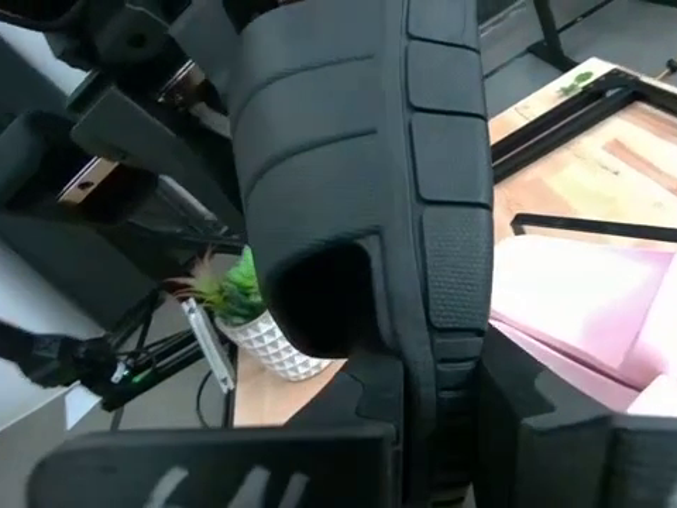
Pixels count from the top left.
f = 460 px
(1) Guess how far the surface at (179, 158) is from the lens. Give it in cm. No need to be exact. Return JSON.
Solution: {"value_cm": 18}
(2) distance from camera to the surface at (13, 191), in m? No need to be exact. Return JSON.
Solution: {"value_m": 0.17}
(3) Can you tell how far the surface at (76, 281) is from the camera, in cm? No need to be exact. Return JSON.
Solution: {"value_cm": 298}
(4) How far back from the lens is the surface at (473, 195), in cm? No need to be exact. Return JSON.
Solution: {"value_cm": 9}
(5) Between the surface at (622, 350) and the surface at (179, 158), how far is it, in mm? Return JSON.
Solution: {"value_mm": 238}
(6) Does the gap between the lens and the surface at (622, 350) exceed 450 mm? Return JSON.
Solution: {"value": false}
